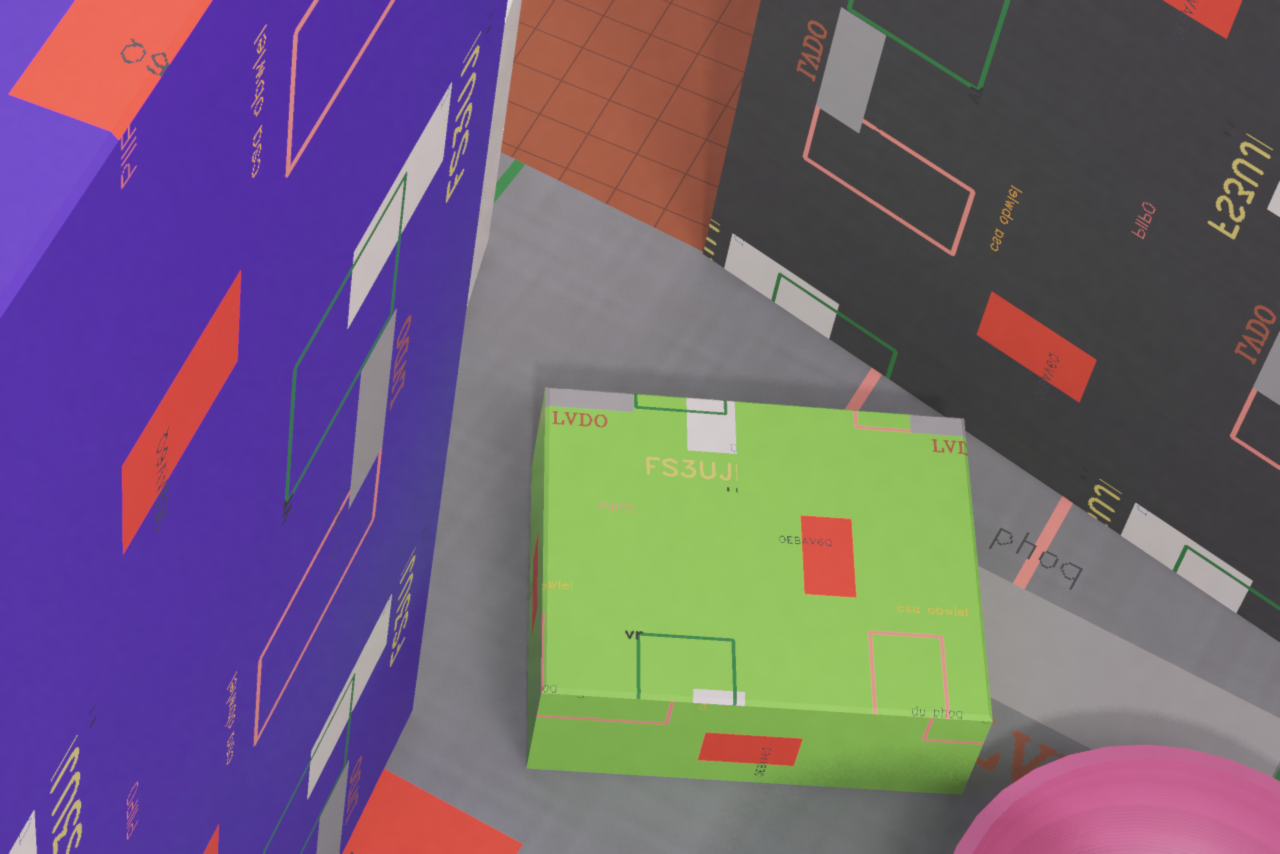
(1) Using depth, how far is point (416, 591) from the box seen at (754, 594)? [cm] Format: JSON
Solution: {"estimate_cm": 7.0}
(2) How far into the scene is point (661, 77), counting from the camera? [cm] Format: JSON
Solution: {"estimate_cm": 66.8}
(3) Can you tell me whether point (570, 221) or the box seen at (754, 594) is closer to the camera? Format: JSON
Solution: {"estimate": "box seen at (754, 594)"}
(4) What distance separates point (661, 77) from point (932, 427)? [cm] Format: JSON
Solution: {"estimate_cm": 12.9}
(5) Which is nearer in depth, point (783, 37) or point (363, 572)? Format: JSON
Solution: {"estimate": "point (363, 572)"}
